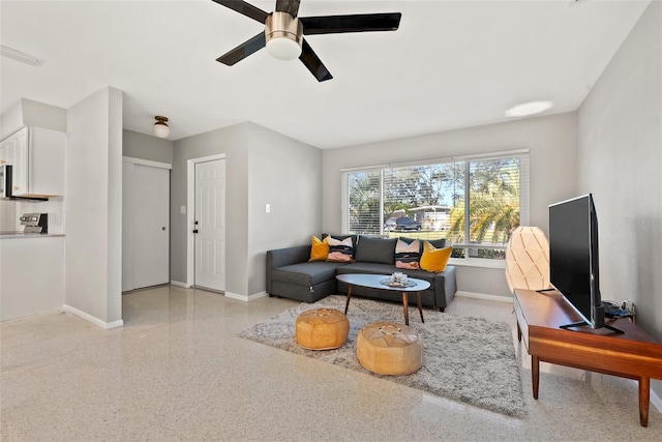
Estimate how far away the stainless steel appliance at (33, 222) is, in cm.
374.6
